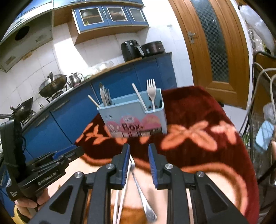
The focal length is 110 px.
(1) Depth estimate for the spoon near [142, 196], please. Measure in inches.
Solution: about 6.3 in
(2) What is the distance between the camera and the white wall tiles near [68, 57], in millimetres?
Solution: about 883 mm
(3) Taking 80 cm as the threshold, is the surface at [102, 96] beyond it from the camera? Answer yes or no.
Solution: no
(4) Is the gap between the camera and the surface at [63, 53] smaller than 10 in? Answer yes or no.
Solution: no
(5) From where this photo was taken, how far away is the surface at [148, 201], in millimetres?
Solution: about 148 mm
